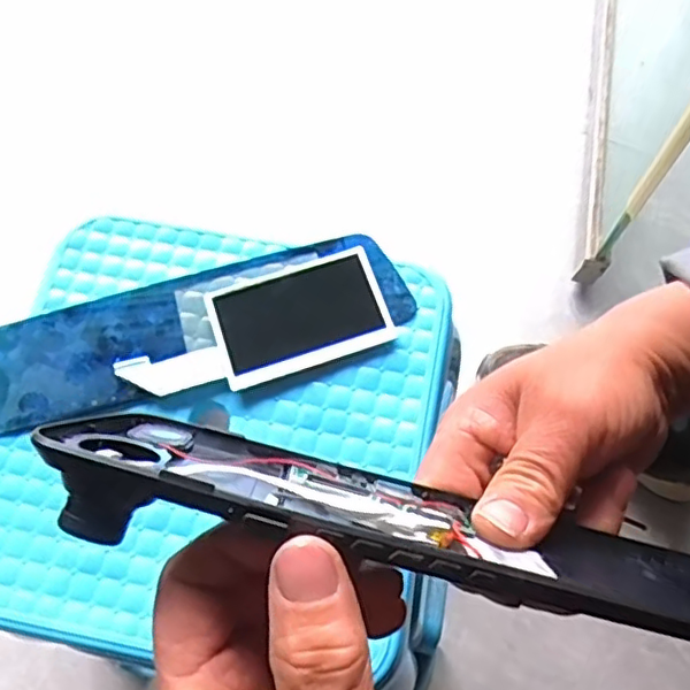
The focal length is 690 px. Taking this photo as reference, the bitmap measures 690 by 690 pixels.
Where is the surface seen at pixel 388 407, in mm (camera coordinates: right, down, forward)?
(26, 38, 418)

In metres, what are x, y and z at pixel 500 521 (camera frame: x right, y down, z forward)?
(0.054, 0.061, 0.239)

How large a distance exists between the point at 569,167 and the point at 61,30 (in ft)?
3.216

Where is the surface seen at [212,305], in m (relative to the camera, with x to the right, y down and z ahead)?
(-0.083, -0.025, 0.435)

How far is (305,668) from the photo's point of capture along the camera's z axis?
0.588ft

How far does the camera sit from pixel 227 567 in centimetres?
22.0

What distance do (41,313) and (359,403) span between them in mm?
210

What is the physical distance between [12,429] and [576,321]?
73.5cm

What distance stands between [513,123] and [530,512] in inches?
48.18

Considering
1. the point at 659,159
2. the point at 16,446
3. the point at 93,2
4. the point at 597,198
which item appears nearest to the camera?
the point at 16,446

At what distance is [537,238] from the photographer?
3.503 ft

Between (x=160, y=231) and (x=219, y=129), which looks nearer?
(x=160, y=231)

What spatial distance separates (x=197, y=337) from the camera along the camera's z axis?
434 millimetres

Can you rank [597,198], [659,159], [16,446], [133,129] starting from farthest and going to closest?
[133,129]
[597,198]
[659,159]
[16,446]

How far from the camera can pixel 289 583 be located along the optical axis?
18.6 centimetres

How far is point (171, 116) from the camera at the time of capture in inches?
57.19

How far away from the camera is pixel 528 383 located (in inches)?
10.89

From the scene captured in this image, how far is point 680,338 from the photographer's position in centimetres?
30.0

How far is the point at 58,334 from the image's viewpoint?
43.2 centimetres

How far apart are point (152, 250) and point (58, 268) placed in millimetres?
61

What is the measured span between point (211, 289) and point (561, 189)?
2.486ft

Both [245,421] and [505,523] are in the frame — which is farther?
[245,421]

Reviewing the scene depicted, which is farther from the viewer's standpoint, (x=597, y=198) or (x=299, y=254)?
(x=597, y=198)
